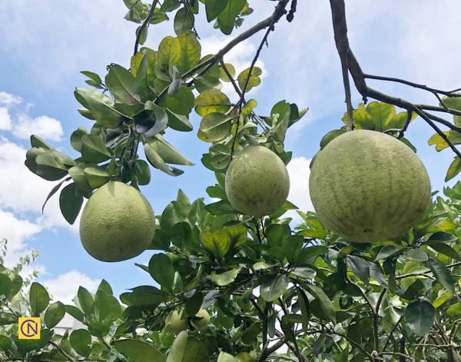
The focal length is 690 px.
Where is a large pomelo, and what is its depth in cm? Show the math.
Location: (369, 187)
Endpoints: (310, 171), (427, 202)
Span in pixels = sqrt((427 - 310)^2 + (202 - 171)^2) = 121 px
Physical span ≈ 17.3 cm
Distance = focal length * physical span / span in pixels = 690 * 17.3 / 121 = 98.7 cm
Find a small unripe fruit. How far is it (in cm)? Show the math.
Location: (257, 181)
Endpoints: (257, 146), (257, 216)
Span in pixels = 216 - 146 = 70 px
Physical span ≈ 12.8 cm
Distance = focal length * physical span / span in pixels = 690 * 12.8 / 70 = 126.2 cm
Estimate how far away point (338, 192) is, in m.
0.980
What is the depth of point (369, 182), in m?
0.966
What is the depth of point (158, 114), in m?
1.121
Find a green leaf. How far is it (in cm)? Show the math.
Location: (100, 107)
Endpoints: (76, 88), (120, 124)
Span in pixels = sqrt((120 - 76)^2 + (124 - 88)^2) = 57 px
Physical span ≈ 9.7 cm
Distance = focal length * physical span / span in pixels = 690 * 9.7 / 57 = 117.4 cm
